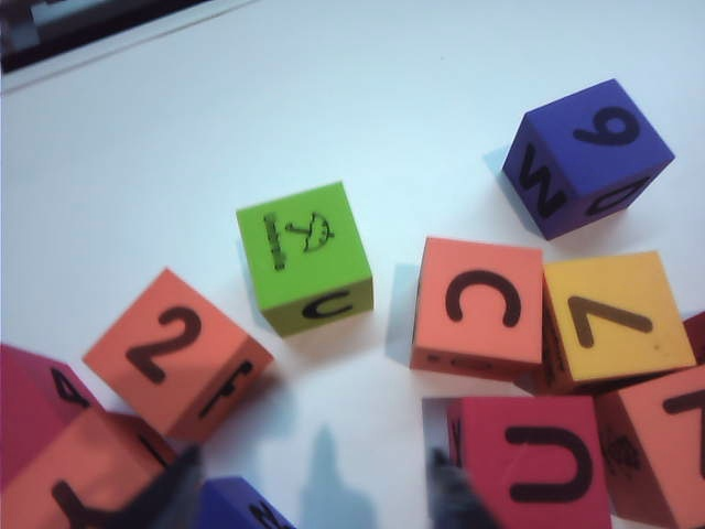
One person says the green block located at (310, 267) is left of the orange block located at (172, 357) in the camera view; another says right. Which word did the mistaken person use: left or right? Left
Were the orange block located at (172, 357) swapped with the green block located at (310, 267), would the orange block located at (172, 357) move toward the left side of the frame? No
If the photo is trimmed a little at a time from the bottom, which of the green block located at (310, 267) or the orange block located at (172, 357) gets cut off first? The orange block
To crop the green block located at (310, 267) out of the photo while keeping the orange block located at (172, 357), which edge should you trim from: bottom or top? Top
